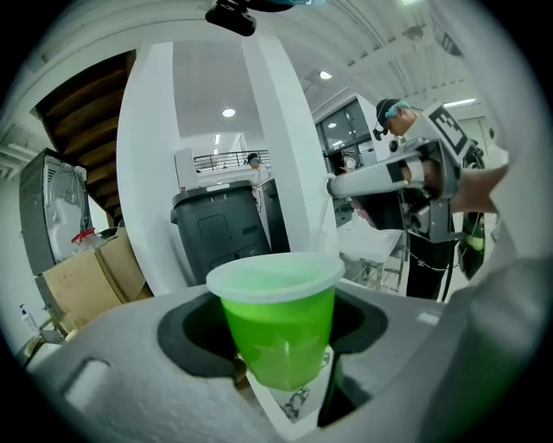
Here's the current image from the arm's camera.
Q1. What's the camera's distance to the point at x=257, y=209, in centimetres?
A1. 92 centimetres

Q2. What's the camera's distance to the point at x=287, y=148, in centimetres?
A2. 60 centimetres

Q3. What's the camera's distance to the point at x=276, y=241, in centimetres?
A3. 126 centimetres

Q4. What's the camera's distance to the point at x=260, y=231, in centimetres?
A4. 90 centimetres

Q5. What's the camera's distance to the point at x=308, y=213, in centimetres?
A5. 63 centimetres

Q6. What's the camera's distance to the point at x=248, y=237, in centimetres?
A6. 83 centimetres

